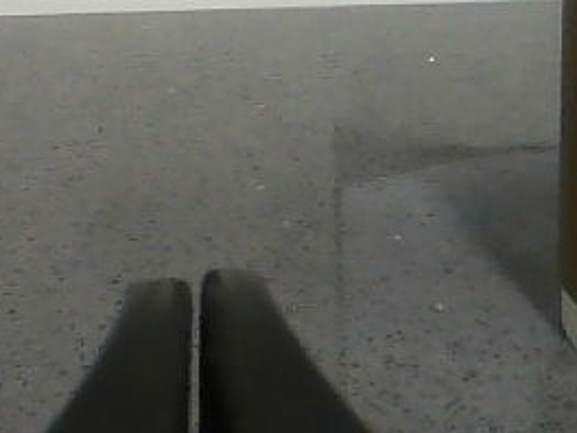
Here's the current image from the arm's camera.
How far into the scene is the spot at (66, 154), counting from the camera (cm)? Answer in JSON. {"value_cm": 47.8}
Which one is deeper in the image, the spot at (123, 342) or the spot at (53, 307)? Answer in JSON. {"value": "spot at (53, 307)"}
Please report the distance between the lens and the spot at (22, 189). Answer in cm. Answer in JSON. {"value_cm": 44.2}
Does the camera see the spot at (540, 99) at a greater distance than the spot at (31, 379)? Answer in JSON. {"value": true}
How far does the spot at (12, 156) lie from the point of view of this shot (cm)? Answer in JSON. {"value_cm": 47.3}
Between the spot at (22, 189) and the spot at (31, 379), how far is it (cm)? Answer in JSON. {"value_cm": 13.5}
